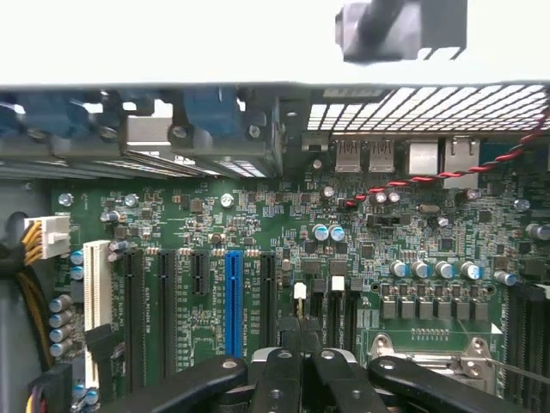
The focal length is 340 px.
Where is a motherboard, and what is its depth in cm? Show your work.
Position in the image: (404, 271)
Edge pixels: (57, 282), (515, 281)
Span in the image = √((515 − 57)² + (282 − 281)²) = 458 px
Physical span ≈ 27.3 cm
Depth = focal length × physical span ÷ span in the image = 340 × 27.3 ÷ 458 = 20.3 cm
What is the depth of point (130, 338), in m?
0.201
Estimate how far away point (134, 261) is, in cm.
19.9
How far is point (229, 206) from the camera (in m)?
0.201
